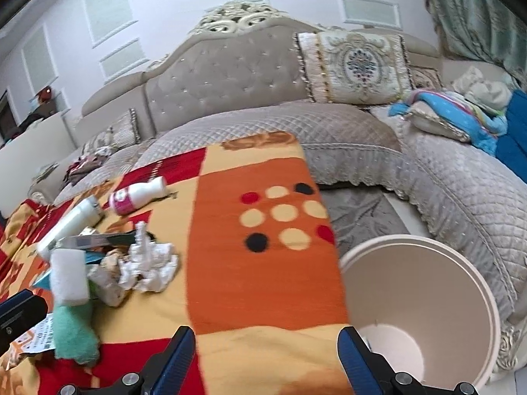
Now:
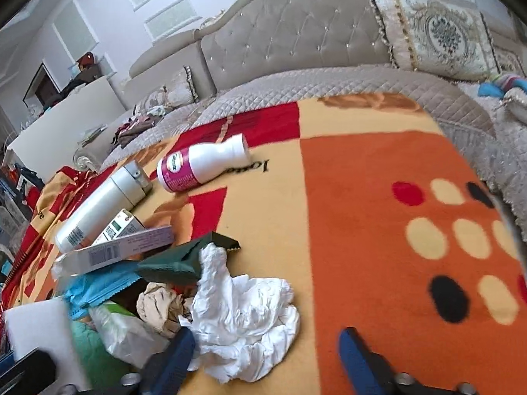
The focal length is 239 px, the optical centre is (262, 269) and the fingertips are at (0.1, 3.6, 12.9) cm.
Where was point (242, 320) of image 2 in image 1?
[149, 258]
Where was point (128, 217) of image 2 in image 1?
[92, 230]
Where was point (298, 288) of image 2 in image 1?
[180, 250]
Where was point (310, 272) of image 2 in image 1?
[187, 242]
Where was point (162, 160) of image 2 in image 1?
[113, 194]
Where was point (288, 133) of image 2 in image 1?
[193, 173]
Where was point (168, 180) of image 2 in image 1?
[117, 207]
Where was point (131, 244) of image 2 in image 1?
[97, 239]
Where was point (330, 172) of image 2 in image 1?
[211, 193]
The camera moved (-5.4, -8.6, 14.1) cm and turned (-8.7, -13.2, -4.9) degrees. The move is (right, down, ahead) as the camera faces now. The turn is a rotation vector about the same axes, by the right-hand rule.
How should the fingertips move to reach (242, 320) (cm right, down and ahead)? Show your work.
Same point in image 1: (149, 258)
Lens distortion: small
With the camera's turn undone = (149, 258) rotated by (8.7, 13.2, 4.9) degrees = (212, 216)
Disparity in y = 216 - 320 = -104 px
Pixels from centre = 216 - 269 = -53 px
Depth = (focal length · move down - pixels from centre · move ahead) / disparity = (239 · (-8.6) - (-53) · 14.1) / (-104) = (-2055.4 - (-747.3)) / (-104) = -1308.1 / (-104) = 12.6 cm
Right of the camera = (x - centre x) · depth / focal length = (242 - 262) · 12.6 / 239 = -1.1 cm
Down from the camera = (y - centre y) · depth / focal length = (320 - 269) · 12.6 / 239 = 2.7 cm
Offset = (right, down, depth) - fingertips = (-1.1, 2.7, 12.6) - (0.1, 3.6, 12.9) = (-1.2, -0.9, -0.3) cm
Between the fingers? yes
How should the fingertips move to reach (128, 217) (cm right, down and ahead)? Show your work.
Same point in image 1: (92, 230)
Lens distortion: too large to triangulate
Depth by eye ≈ 23.9 cm
Right of the camera ≈ -15.5 cm
Down from the camera ≈ -6.0 cm
Offset = (right, down, depth) - fingertips = (-15.5, -6.0, 23.9) - (0.1, 3.6, 12.9) = (-15.6, -9.6, 11.0) cm
Between the fingers? no
